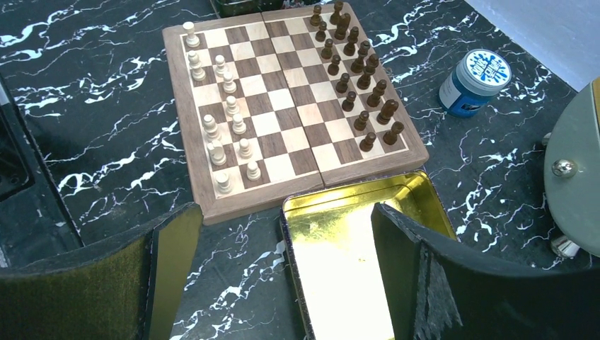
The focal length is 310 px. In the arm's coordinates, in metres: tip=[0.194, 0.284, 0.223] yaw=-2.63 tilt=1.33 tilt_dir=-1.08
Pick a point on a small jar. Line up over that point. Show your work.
Small jar: pixel (477, 79)
Spot straight below the gripper: (278, 272)
Error right in the image ≈ 0.248 m
Error up in the image ≈ 0.223 m
Image right, in the arm's axes = (cos(yaw), sin(yaw)) = (cos(-2.63), sin(-2.63)) = (-0.872, -0.490)
Image up, in the arm's axes = (-sin(yaw), cos(yaw)) = (0.490, -0.872)
Move = error right · image right + error up · image up = 0.248 · (-0.872, -0.490) + 0.223 · (0.490, -0.872) = (-0.107, -0.316) m
Target = tip + move = (0.194, 0.284) + (-0.107, -0.316) = (0.087, -0.032) m
Distance to move = √((-0.107)² + (-0.316)²) = 0.334 m
Already lined up (within 0.02 m)? 0.334 ≥ 0.02, so no
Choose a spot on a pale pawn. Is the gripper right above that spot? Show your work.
Pale pawn: pixel (192, 42)
Spot straight below the gripper: (278, 272)
Error right in the image ≈ -0.121 m
Error up in the image ≈ 0.293 m
Image right, in the arm's axes = (cos(yaw), sin(yaw)) = (cos(-2.63), sin(-2.63)) = (-0.872, -0.490)
Image up, in the arm's axes = (-sin(yaw), cos(yaw)) = (0.490, -0.872)
Move = error right · image right + error up · image up = -0.121 · (-0.872, -0.490) + 0.293 · (0.490, -0.872) = (0.249, -0.196) m
Target = tip + move = (0.194, 0.284) + (0.249, -0.196) = (0.443, 0.088) m
Distance to move = √(0.249² + (-0.196)²) = 0.317 m
Lined up (within 0.02 m)? 0.317 ≥ 0.02, so no
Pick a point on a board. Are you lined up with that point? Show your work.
Board: pixel (303, 137)
Spot straight below the gripper: (278, 272)
Error right in the image ≈ 0.027 m
Error up in the image ≈ 0.155 m
Image right, in the arm's axes = (cos(yaw), sin(yaw)) = (cos(-2.63), sin(-2.63)) = (-0.872, -0.490)
Image up, in the arm's axes = (-sin(yaw), cos(yaw)) = (0.490, -0.872)
Move = error right · image right + error up · image up = 0.027 · (-0.872, -0.490) + 0.155 · (0.490, -0.872) = (0.052, -0.148) m
Target = tip + move = (0.194, 0.284) + (0.052, -0.148) = (0.246, 0.136) m
Distance to move = √(0.052² + (-0.148)²) = 0.157 m
Lined up (within 0.02 m)? 0.157 ≥ 0.02, so no
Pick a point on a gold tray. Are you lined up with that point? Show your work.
Gold tray: pixel (325, 219)
Spot straight below the gripper: (278, 272)
Error right in the image ≈ 0.055 m
Error up in the image ≈ 0.059 m
Image right, in the arm's axes = (cos(yaw), sin(yaw)) = (cos(-2.63), sin(-2.63)) = (-0.872, -0.490)
Image up, in the arm's axes = (-sin(yaw), cos(yaw)) = (0.490, -0.872)
Move = error right · image right + error up · image up = 0.055 · (-0.872, -0.490) + 0.059 · (0.490, -0.872) = (-0.019, -0.078) m
Target = tip + move = (0.194, 0.284) + (-0.019, -0.078) = (0.175, 0.206) m
Distance to move = √((-0.019)² + (-0.078)²) = 0.080 m
Lined up (within 0.02 m)? 0.080 ≥ 0.02, so no
